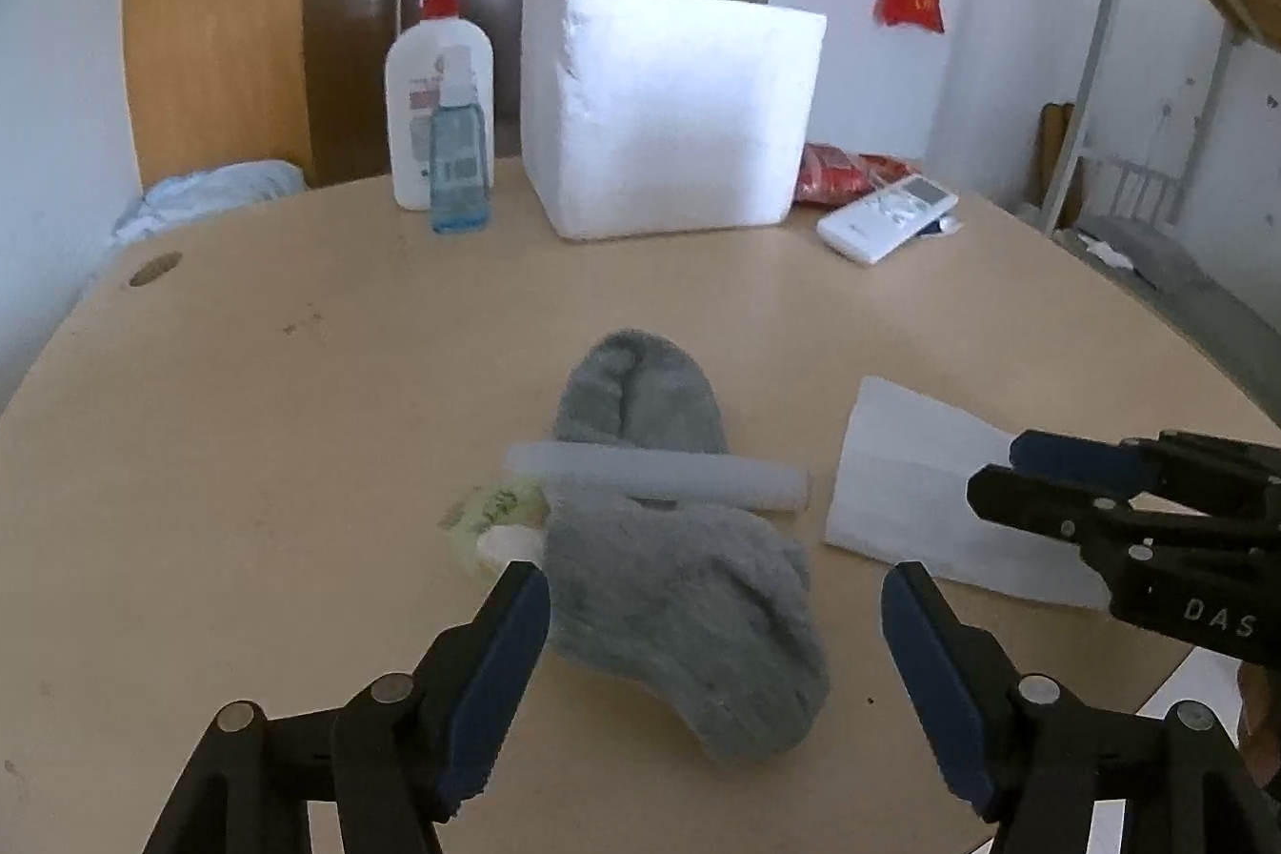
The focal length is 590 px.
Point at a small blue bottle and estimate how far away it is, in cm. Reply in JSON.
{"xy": [458, 133], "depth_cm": 32.2}
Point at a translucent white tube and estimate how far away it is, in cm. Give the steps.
Location: (638, 474)
Edges: (506, 459), (809, 489)
Size in the image = √((809 − 506)² + (489 − 459)²) = 304 px
Physical size ≈ 10.6 cm
Distance from the camera = focal length × physical size ÷ size in the image = 590 × 10.6 ÷ 304 = 20.6 cm
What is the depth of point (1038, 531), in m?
0.16
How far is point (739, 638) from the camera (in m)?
0.14
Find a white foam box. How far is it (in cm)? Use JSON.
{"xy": [664, 111], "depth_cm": 31.9}
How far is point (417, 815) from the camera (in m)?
0.05
